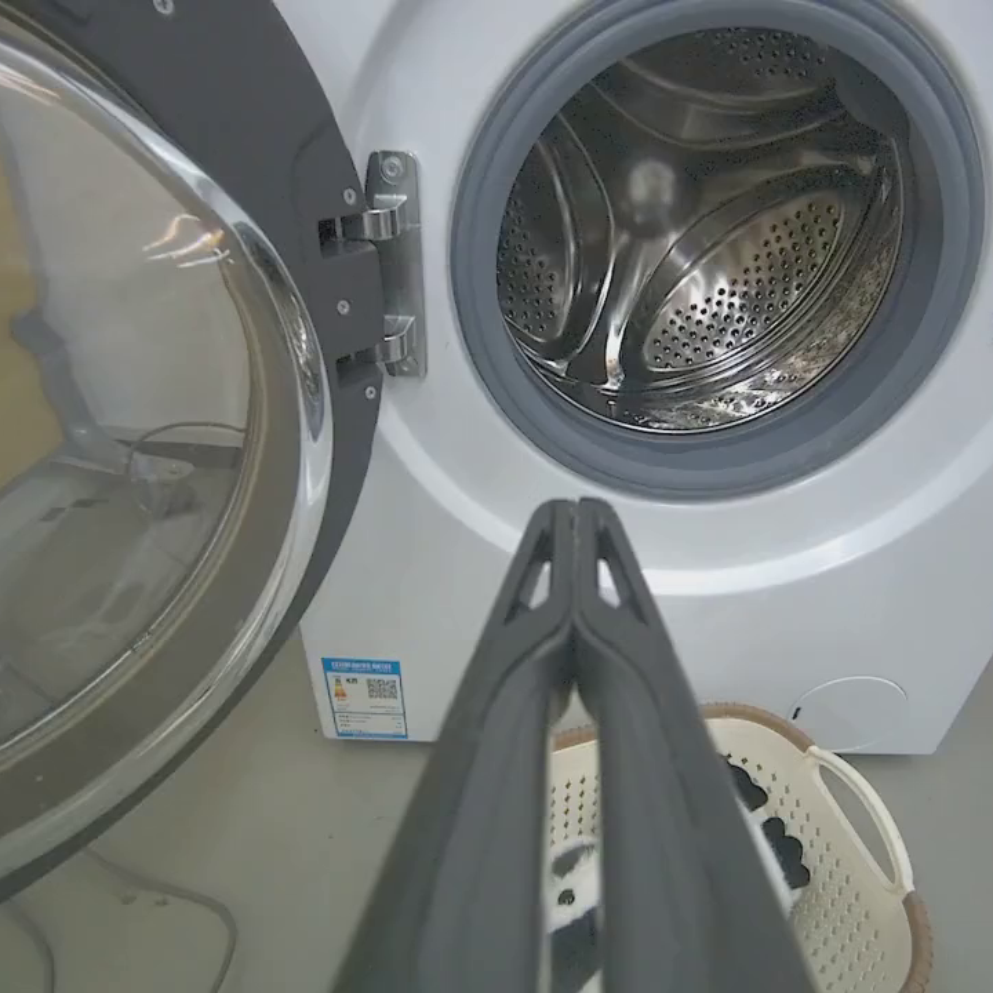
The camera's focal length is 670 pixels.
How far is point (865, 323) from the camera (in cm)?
49.5
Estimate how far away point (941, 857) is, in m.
0.610
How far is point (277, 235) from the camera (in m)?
0.318
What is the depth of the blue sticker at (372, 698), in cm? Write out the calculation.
Actual span ≈ 7.0 cm
Edges: (327, 698), (403, 698)
Span in the image = 403 − 327 = 76 px
Distance from the camera = focal length × actual span / span in the image = 670 × 7.0 / 76 = 61.7 cm
